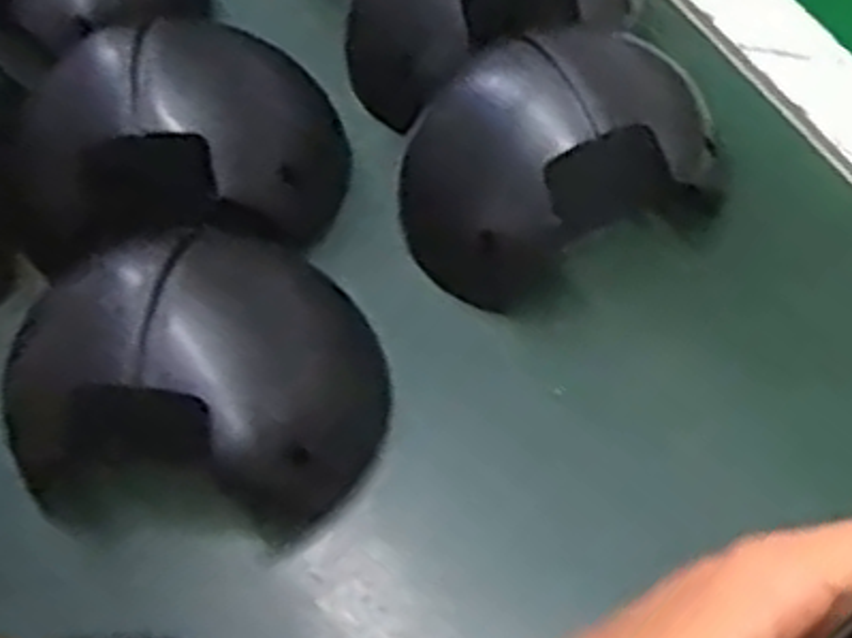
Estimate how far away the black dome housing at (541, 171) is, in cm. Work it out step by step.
Edge pixels: (402, 228), (696, 87)
True size: about 12.6 cm
Apparent size = sqrt((696 - 402)^2 + (228 - 87)^2) = 326 px
Focal length: about 1310 px
Distance from the camera = focal length * true size / apparent size = 1310 * 12.6 / 326 = 50.6 cm
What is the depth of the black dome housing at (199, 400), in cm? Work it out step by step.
Edge pixels: (3, 386), (390, 386)
True size: about 13.6 cm
Apparent size = 390 - 3 = 387 px
Distance from the camera = focal length * true size / apparent size = 1310 * 13.6 / 387 = 46.0 cm
